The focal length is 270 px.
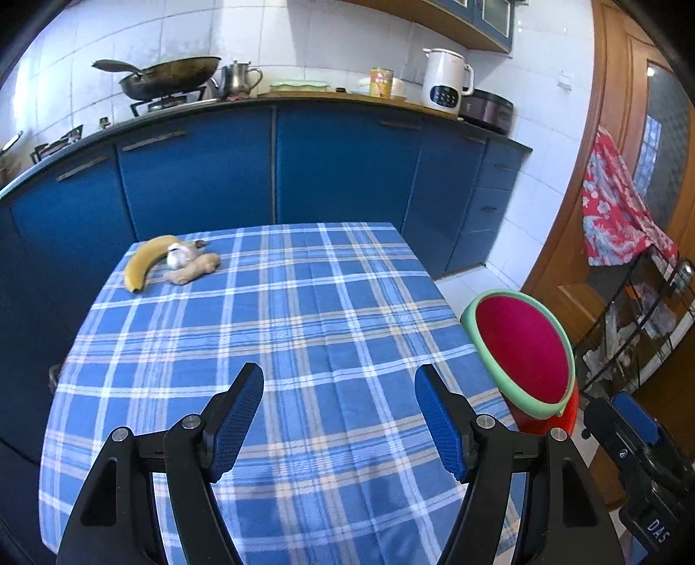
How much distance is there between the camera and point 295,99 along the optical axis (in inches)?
19.32

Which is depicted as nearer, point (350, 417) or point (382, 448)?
point (382, 448)

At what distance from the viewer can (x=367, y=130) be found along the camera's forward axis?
634mm

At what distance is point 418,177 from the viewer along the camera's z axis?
32.46 inches

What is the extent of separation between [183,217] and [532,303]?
2.615 feet

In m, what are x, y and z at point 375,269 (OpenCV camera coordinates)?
(0.053, -0.041, 0.406)

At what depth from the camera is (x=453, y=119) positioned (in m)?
0.70

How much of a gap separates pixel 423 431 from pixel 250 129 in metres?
0.65

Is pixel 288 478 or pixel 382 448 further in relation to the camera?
pixel 382 448

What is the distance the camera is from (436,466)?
0.20 meters

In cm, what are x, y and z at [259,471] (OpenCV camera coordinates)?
(-6.9, 14.8, 18.5)

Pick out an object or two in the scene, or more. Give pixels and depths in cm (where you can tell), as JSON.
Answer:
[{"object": "banana", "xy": [145, 260], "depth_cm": 35.2}, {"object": "wok", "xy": [173, 75]}, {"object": "metal teapot", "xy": [236, 80], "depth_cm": 65.8}, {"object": "blue checked tablecloth", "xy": [303, 326], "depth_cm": 31.4}, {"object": "white electric kettle", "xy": [445, 78], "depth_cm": 71.2}, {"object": "garlic bulb", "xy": [178, 257], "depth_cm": 35.5}]

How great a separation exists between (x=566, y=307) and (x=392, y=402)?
1375 millimetres

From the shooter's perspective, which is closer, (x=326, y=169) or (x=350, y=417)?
(x=350, y=417)

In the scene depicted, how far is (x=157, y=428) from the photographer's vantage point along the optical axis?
0.19 m

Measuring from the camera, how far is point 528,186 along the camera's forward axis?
1062 mm

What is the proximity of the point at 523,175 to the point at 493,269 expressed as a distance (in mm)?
603

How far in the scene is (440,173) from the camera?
2.798 ft
